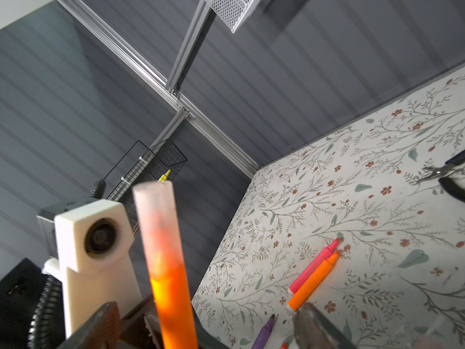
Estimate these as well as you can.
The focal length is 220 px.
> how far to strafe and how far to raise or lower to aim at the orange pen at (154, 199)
Left 2 cm, then up 5 cm
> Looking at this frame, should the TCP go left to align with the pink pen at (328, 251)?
No
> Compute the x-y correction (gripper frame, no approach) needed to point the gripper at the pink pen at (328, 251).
Right 21 cm, then down 17 cm
